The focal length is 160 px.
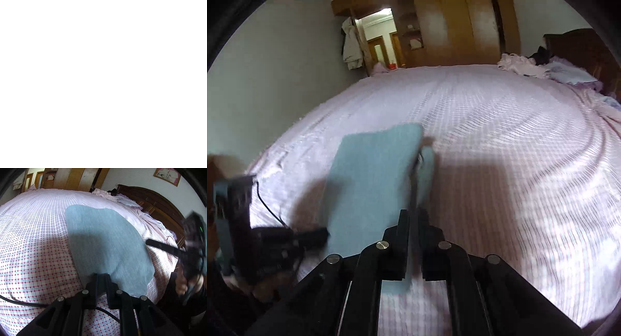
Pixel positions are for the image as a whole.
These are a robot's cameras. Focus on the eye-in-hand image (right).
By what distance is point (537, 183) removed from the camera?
17.0 centimetres

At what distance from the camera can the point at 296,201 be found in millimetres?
244

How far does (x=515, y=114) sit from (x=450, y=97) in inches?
8.17

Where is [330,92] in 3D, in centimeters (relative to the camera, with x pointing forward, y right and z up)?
(200.3, -128.6, 128.4)

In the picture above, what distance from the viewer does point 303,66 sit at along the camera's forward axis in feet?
4.635

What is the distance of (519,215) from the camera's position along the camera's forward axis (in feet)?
0.488

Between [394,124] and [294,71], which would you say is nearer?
[394,124]

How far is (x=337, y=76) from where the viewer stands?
2049 millimetres

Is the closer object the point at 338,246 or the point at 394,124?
the point at 338,246

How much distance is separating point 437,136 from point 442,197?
0.140 metres

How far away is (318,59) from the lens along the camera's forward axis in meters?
1.605

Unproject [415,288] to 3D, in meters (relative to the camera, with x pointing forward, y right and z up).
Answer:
(0.126, 0.003, -0.111)

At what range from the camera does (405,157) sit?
208 millimetres

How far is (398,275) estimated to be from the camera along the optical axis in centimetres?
7.1

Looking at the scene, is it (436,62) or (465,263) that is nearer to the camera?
(465,263)

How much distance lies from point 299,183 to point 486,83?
72.0cm

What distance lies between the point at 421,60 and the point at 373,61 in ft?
2.926
